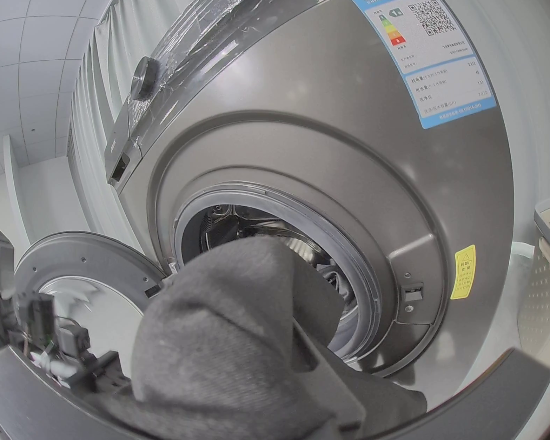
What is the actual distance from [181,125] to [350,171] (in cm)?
17.9

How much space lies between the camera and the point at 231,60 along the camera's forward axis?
0.119 meters

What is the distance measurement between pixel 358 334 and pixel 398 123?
8.62 inches

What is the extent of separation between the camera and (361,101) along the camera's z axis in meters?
0.103

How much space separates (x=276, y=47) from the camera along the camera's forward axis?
0.104 meters

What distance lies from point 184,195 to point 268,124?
159mm

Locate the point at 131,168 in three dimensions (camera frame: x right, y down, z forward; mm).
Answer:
(-251, -87, 254)

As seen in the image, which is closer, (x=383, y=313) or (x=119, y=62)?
(x=383, y=313)

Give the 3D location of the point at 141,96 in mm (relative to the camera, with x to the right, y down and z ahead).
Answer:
(-162, -152, 159)

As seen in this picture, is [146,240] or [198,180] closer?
[198,180]

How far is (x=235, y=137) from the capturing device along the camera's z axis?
15.9 cm

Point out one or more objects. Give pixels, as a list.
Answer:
- cloth (229, 352)

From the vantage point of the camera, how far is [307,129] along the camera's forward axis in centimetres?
12.9

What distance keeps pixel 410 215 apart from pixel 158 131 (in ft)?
0.931

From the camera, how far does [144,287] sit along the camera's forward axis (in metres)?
0.286

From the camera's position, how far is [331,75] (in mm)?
102

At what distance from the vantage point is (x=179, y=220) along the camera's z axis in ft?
0.808

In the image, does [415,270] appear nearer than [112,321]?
Yes
